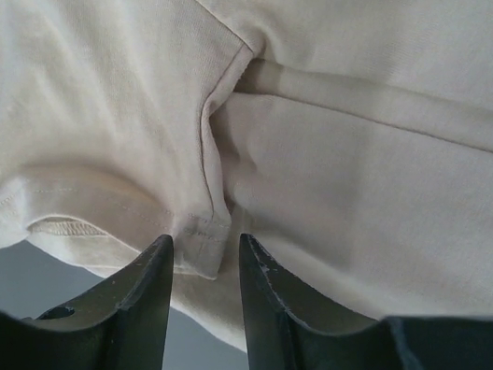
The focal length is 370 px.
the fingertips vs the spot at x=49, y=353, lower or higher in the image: higher
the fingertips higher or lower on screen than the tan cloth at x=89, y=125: lower
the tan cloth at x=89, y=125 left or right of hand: left
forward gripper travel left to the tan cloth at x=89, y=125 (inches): 1.8
